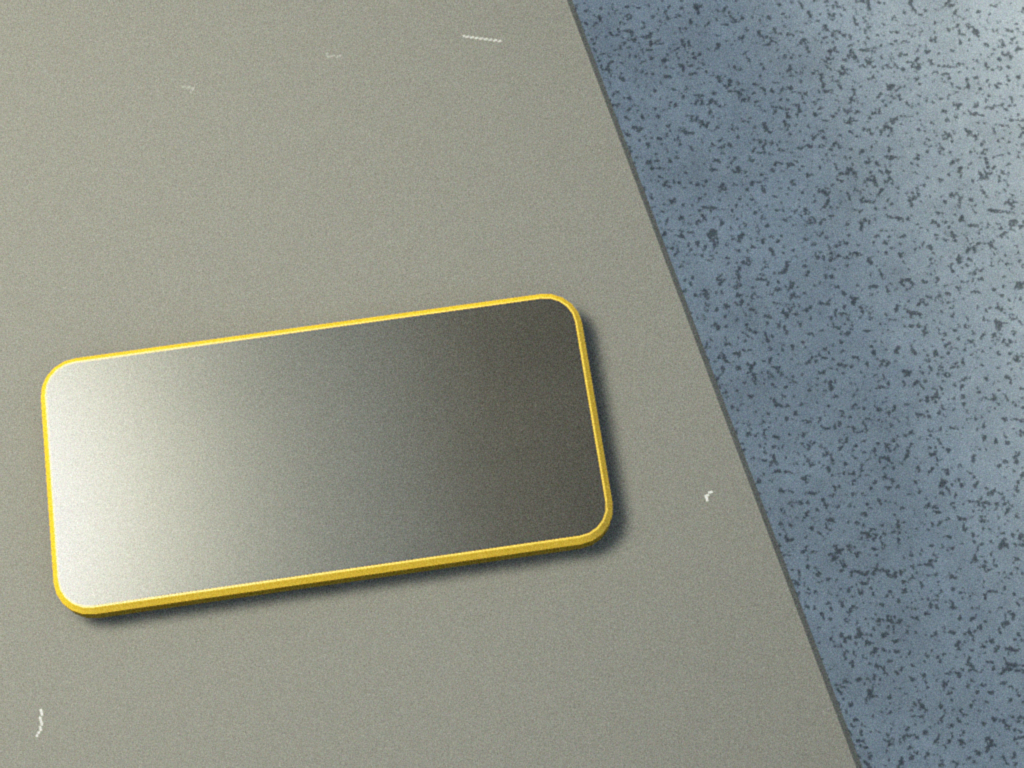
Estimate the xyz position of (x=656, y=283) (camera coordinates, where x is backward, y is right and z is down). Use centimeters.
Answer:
(-55.0, 4.2, -2.9)

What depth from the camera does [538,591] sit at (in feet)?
1.707

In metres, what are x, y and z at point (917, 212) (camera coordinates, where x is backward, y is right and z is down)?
(-1.216, 0.258, -0.109)

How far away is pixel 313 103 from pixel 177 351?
89mm

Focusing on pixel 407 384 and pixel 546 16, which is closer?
pixel 407 384

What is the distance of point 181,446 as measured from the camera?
20.70 inches

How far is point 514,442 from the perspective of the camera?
52.6cm

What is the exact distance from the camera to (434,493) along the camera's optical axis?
52.1 cm

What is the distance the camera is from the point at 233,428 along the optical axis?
0.527m

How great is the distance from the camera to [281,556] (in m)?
0.515

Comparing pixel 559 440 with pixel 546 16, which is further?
pixel 546 16

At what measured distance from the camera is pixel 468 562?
519 mm

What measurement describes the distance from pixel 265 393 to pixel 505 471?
0.070m

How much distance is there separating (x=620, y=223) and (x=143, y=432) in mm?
149

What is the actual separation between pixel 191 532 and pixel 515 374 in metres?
0.099

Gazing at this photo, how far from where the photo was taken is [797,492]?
115.6cm

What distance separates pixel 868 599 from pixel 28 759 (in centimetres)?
71.5

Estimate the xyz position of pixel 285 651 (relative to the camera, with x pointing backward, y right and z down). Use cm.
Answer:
(-51.5, -6.1, 7.2)

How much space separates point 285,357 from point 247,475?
3.6cm

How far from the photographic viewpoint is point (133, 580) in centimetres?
51.3
